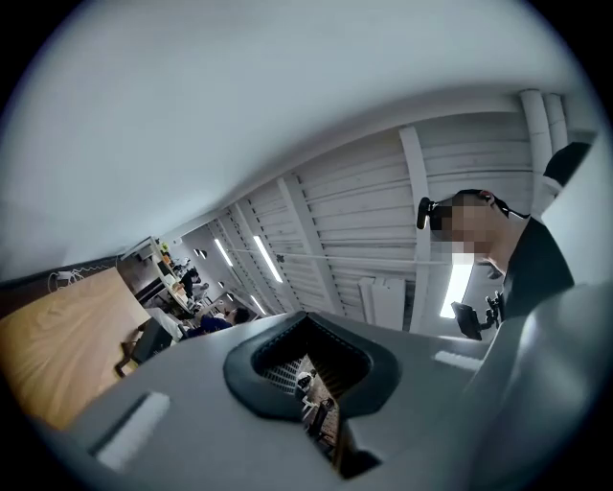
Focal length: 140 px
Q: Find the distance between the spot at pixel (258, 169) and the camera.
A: The depth is 1.66 m.
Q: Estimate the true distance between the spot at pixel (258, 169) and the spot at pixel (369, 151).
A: About 1.37 m.
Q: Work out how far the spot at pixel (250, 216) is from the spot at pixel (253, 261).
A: roughly 2.23 m
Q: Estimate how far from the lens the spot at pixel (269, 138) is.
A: 0.88 m or so.
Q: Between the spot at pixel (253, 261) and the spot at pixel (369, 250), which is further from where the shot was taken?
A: I'd go with the spot at pixel (253, 261).
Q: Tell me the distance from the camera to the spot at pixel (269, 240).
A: Roughly 3.79 m from the viewpoint.
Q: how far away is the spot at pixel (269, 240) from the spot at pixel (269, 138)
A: Best guess: 3.06 m.
